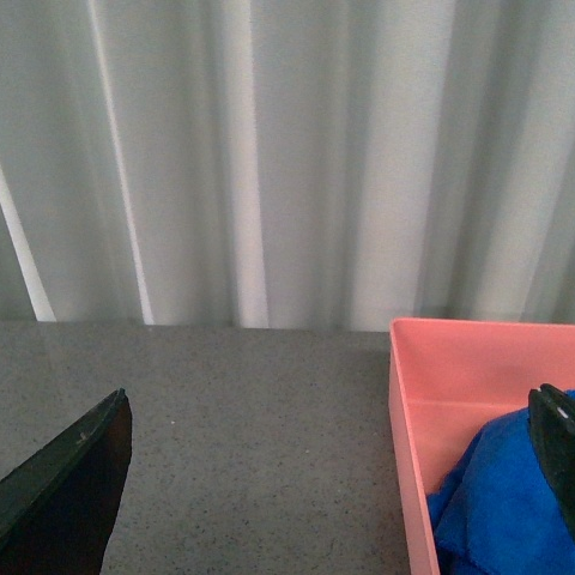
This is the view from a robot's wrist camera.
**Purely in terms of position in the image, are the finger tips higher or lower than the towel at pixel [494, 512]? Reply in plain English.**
In the image, the finger tips appear higher than the towel at pixel [494, 512].

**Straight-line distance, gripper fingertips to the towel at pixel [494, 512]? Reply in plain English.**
30.1 cm away.

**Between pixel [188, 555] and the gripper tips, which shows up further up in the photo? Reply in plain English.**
The gripper tips are further up in the photo.

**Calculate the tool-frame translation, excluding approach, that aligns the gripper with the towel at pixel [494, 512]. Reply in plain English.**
Move the gripper 14.1 cm right and 22.9 cm down.

